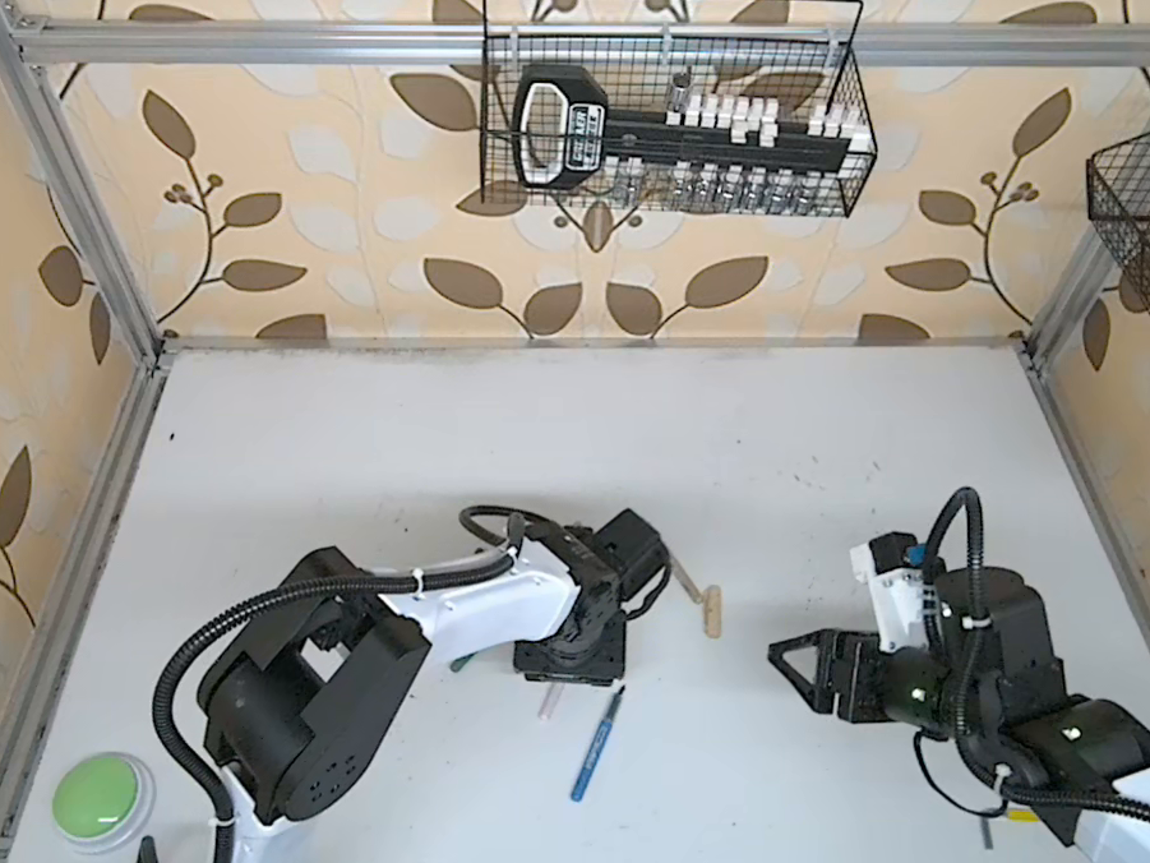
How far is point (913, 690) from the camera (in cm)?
68.5
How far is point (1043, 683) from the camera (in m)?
0.617
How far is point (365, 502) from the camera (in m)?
1.077
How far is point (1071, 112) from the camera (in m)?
1.007
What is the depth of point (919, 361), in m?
1.245
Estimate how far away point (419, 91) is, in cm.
98.9
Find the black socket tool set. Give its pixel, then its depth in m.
(698, 152), 0.858 m
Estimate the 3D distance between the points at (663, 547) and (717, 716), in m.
0.225
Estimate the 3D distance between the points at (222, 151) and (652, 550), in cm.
66.8
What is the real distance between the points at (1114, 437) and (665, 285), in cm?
58.1
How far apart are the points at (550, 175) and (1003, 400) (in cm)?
66.5
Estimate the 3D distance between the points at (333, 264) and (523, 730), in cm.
61.1
